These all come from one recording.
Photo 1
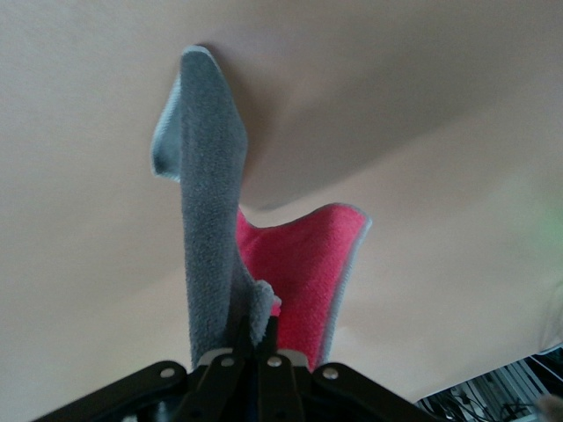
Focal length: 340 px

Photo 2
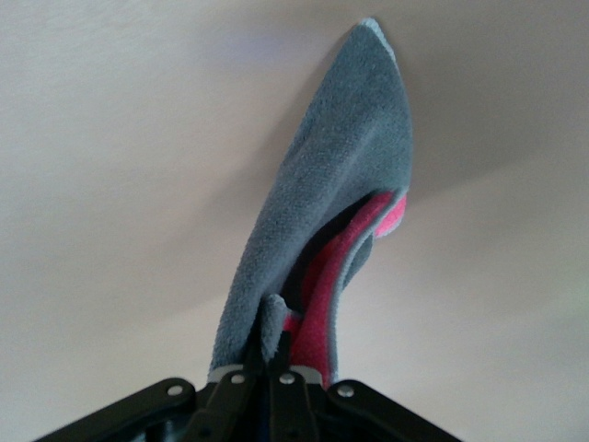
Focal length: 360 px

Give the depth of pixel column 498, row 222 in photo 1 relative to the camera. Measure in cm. 39.1 centimeters.
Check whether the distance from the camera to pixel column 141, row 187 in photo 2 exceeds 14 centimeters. Yes.
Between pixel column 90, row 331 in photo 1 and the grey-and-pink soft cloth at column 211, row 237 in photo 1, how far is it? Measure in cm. 31.5 centimeters.
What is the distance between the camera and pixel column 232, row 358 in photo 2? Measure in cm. 13.8 centimeters.
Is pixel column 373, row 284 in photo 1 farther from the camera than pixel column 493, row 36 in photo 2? Yes.
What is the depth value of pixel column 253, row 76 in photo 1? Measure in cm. 25.2 centimeters.
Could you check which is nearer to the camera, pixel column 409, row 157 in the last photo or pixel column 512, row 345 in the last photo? Pixel column 409, row 157 in the last photo.
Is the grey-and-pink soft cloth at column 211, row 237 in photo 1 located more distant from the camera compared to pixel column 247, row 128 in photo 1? No.
